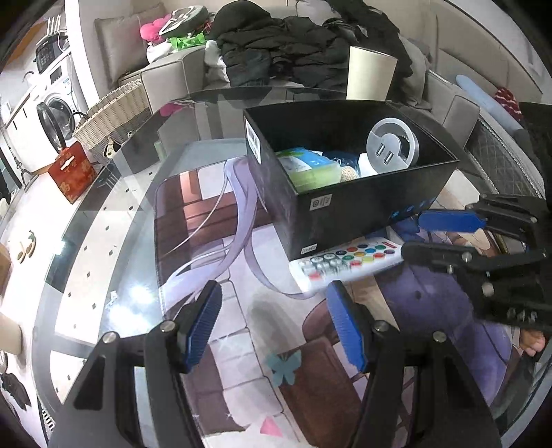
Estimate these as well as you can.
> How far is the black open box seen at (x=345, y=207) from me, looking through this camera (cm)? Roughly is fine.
It's 13 centimetres away.
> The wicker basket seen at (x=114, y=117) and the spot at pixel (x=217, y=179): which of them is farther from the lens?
The wicker basket seen at (x=114, y=117), it's more distant.
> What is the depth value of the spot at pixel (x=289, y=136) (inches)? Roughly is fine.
It's 8 inches away.
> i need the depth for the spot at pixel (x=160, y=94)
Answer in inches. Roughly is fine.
Its depth is about 22 inches.
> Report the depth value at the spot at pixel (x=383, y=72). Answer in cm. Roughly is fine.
Roughly 24 centimetres from the viewpoint.
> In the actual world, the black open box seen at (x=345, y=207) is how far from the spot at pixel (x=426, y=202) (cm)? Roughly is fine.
About 12 centimetres apart.
